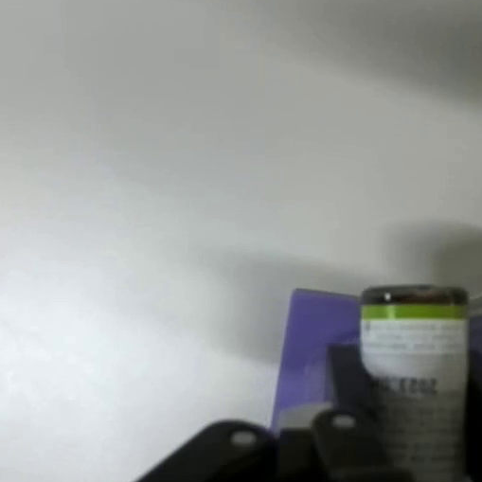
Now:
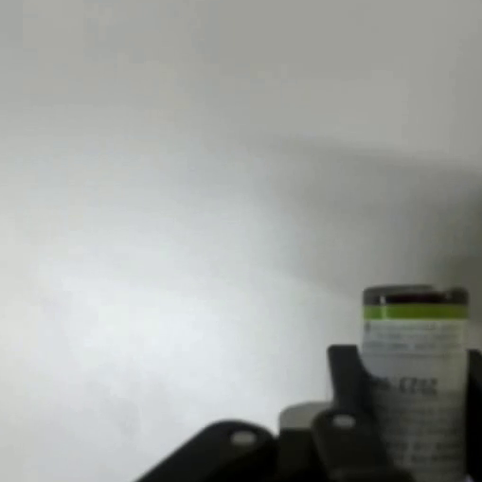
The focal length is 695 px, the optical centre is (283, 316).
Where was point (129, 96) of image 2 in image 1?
out of view
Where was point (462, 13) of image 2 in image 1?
out of view
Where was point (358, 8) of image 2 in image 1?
out of view
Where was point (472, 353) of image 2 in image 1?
on the gripper
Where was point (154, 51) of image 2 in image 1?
out of view
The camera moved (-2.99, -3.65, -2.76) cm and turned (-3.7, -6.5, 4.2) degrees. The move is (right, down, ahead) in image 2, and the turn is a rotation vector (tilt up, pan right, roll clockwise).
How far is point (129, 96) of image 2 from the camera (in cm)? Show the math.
In image 1: out of view, so can't triangulate
Depth ≈ 21.8 cm
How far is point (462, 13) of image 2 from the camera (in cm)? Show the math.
In image 1: out of view, so can't triangulate
Depth ≈ 20.5 cm
